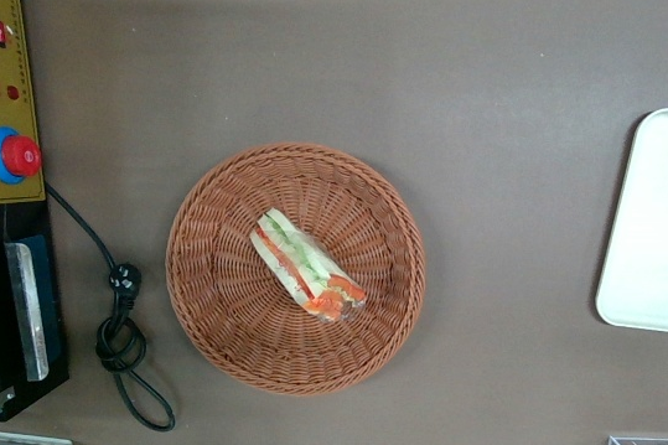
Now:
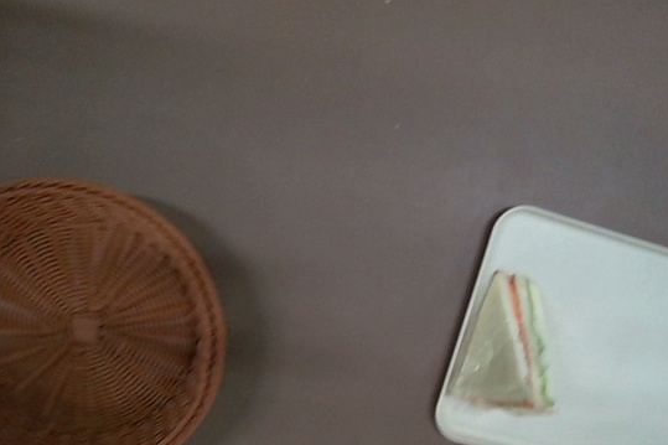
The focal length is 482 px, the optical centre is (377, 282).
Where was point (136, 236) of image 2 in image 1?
[333, 184]
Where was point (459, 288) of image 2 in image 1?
[607, 192]
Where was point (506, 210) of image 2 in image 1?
[646, 115]
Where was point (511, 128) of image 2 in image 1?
[644, 38]
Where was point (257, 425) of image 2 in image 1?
[445, 333]
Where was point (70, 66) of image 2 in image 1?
[257, 47]
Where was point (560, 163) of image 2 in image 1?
out of view
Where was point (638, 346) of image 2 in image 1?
out of view
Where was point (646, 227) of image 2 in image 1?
out of view
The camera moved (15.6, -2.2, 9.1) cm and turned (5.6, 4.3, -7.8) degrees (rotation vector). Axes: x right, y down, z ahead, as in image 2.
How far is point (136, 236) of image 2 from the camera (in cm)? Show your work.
Same point in image 1: (333, 184)
Lens distortion: small
Without the rotation = (333, 184) rotated by (-5.6, -4.3, 7.8) degrees = (308, 224)
Disparity in x = 308 - 136 = 172 px
Pixels from centre = 308 - 377 = -69 px
Depth = (focal length * move right - pixels from centre * move ahead) / disparity = (482 * 15.6 - (-69) * 9.1) / 172 = (7519.2 - (-627.9)) / 172 = 8147.1 / 172 = 47.4 cm
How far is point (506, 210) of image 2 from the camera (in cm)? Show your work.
Same point in image 1: (646, 115)
Lens distortion: small
Without the rotation = (646, 115) rotated by (-5.6, -4.3, 7.8) degrees = (610, 204)
Disparity in x = 610 - 506 = 104 px
Pixels from centre = 610 - 377 = 233 px
Depth = (focal length * move right - pixels from centre * move ahead) / disparity = (482 * 15.6 - 233 * 9.1) / 104 = (7519.2 - 2120.3) / 104 = 5398.9 / 104 = 51.9 cm
